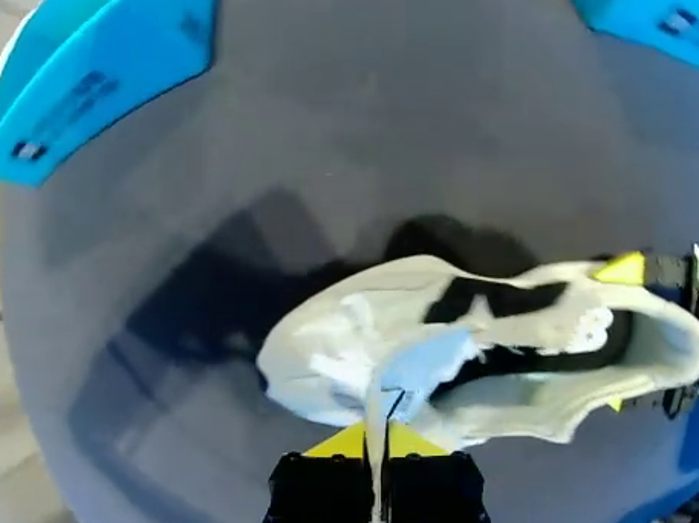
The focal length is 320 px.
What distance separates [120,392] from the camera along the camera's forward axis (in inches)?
11.15

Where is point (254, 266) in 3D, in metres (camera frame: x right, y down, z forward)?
(-0.077, 0.003, 0.256)

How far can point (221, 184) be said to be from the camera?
0.857 feet

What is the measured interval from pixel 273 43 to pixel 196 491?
18.77 inches

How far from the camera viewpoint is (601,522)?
19.7 cm

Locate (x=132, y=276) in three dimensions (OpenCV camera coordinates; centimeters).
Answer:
(-22.2, 0.8, 27.7)

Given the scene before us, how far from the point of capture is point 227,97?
0.861 ft

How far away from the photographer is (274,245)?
0.831ft

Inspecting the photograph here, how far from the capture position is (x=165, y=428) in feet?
0.894

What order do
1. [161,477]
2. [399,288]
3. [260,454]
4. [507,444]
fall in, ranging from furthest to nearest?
[161,477]
[260,454]
[507,444]
[399,288]

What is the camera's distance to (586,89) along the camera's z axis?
0.214 m

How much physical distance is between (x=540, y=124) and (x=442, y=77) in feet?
0.301

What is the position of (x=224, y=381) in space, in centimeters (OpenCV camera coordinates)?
(-11.4, 10.4, 26.0)

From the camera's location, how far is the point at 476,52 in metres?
0.230

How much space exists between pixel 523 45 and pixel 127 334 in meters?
0.487

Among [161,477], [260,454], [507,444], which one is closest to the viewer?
[507,444]

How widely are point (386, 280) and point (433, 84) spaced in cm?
17.1

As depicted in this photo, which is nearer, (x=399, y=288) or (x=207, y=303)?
(x=399, y=288)

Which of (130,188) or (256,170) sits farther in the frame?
(130,188)

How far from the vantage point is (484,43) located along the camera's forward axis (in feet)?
0.751

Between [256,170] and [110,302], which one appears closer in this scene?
[256,170]

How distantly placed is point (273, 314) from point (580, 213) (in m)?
0.268

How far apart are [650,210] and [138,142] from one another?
1.704 feet
